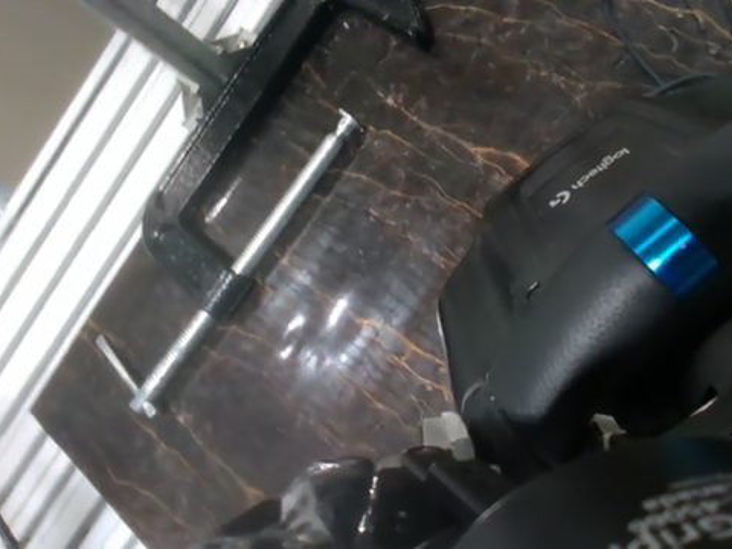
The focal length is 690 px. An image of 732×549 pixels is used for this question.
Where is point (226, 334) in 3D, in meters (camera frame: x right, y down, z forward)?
(-0.108, 0.047, 0.541)

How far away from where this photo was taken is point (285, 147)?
1.825 ft

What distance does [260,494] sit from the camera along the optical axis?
19.61 inches

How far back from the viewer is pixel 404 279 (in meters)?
0.486

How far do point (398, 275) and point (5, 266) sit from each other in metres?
0.399

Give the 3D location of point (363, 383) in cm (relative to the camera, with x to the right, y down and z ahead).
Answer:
(-0.2, 7.6, 48.3)

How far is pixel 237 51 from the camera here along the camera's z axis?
58.3 centimetres

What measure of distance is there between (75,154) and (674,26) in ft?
1.695

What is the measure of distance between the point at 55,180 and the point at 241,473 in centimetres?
34.0

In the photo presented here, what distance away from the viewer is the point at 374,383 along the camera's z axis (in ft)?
1.574

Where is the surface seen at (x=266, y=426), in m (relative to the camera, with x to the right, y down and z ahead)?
(-0.073, 0.111, 0.509)

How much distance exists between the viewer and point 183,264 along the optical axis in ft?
1.818

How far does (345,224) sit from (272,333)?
0.099m

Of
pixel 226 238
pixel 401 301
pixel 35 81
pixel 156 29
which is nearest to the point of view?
pixel 401 301

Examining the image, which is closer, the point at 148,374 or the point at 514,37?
the point at 514,37

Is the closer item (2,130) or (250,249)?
(250,249)

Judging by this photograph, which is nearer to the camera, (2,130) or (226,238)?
(226,238)

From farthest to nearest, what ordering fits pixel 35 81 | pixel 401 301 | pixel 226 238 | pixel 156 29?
pixel 35 81 → pixel 226 238 → pixel 156 29 → pixel 401 301

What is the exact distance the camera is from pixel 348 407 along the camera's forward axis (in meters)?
0.484

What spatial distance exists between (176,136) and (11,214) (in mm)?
191

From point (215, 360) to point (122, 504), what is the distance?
134 millimetres

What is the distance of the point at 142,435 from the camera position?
1.818ft

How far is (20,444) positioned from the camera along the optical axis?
23.93 inches
